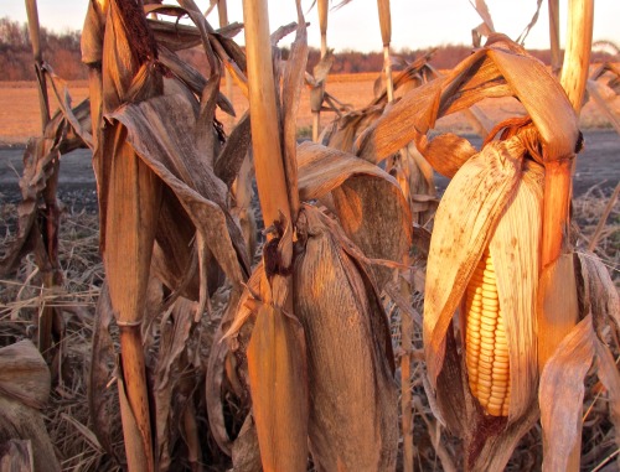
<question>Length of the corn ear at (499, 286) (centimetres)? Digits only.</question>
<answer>19.0</answer>
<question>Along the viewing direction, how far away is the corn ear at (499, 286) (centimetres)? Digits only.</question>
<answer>65.9</answer>
